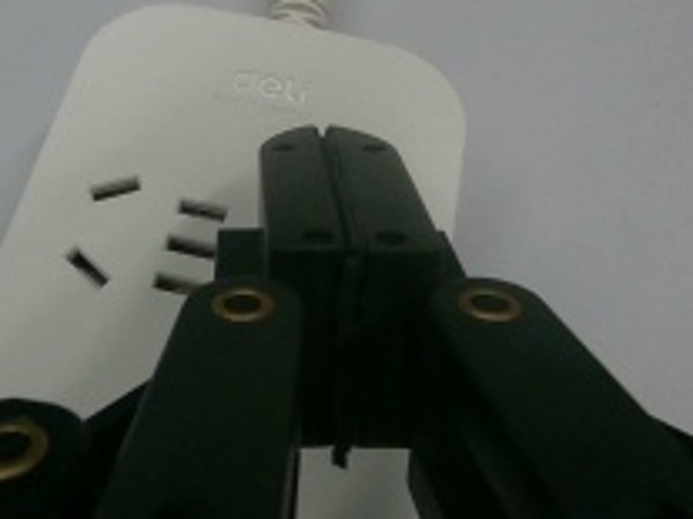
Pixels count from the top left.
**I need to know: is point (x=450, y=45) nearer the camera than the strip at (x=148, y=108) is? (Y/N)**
N

